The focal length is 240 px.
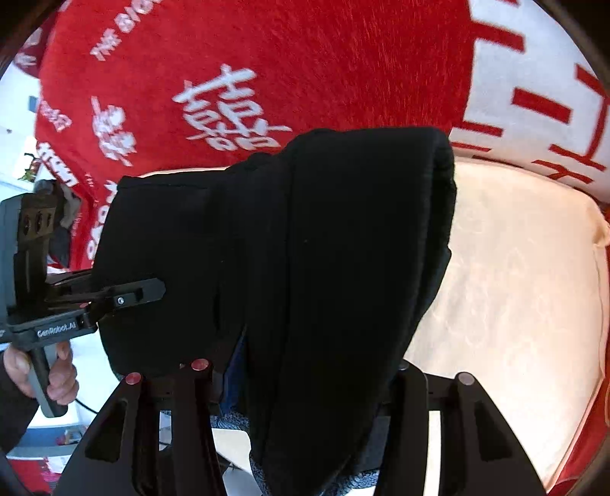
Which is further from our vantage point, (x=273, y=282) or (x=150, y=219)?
(x=150, y=219)

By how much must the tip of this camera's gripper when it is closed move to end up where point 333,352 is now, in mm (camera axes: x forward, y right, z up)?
(-50, 11, 3)

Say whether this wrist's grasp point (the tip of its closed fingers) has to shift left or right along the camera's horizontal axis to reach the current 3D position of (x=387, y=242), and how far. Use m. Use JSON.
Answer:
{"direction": "right", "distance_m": 0.026}

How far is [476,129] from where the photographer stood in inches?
6.06

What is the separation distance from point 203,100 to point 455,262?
35.1 centimetres

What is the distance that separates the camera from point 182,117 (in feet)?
0.884

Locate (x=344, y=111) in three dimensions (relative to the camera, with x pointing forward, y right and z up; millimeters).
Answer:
(206, 46, 153)

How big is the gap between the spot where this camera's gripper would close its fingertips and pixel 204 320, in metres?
0.070

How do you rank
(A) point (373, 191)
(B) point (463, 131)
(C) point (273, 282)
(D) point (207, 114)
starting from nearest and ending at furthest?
(A) point (373, 191), (C) point (273, 282), (B) point (463, 131), (D) point (207, 114)

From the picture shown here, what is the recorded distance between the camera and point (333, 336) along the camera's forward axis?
3.12 inches

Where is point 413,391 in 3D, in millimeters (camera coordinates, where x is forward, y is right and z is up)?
(62, 38, -44)

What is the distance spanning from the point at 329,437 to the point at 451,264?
19.5cm

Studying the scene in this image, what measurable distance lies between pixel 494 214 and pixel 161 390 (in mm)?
301

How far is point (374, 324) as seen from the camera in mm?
73

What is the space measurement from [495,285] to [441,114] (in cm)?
17.3

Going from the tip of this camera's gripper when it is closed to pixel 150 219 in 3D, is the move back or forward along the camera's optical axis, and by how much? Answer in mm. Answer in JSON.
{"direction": "forward", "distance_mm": 44}

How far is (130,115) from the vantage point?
272 millimetres

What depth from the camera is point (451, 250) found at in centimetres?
20.0

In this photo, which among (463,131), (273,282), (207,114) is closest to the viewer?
(273,282)

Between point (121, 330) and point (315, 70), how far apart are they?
30.5cm

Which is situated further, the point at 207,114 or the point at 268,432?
the point at 207,114

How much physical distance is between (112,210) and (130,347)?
0.467 ft

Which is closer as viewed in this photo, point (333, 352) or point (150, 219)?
point (333, 352)

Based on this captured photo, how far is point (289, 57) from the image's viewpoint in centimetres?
15.9

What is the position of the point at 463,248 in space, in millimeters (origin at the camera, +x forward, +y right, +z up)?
(194, 163, 10)

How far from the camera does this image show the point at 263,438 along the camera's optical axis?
0.090m

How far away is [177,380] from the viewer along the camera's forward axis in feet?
0.220
